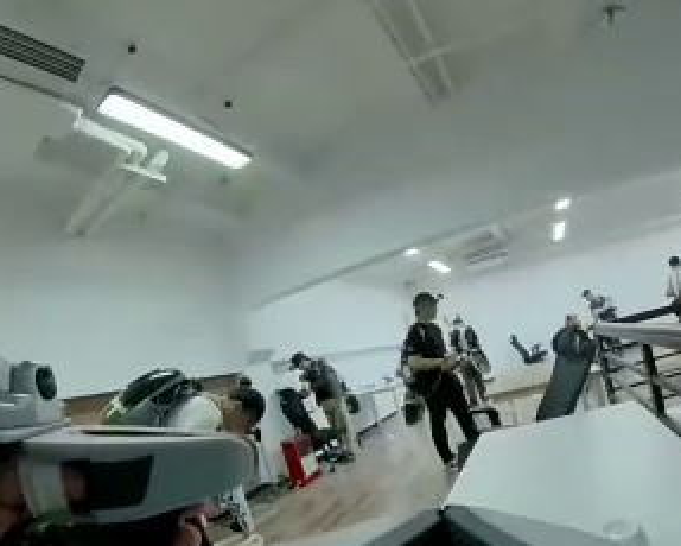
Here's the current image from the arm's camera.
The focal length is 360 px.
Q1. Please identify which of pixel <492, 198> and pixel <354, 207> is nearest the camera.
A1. pixel <492, 198>

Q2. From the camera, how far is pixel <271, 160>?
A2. 298 cm, roughly.

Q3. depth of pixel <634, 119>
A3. It's about 191 cm away.

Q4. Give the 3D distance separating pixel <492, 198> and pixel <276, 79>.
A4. I get 164 cm.

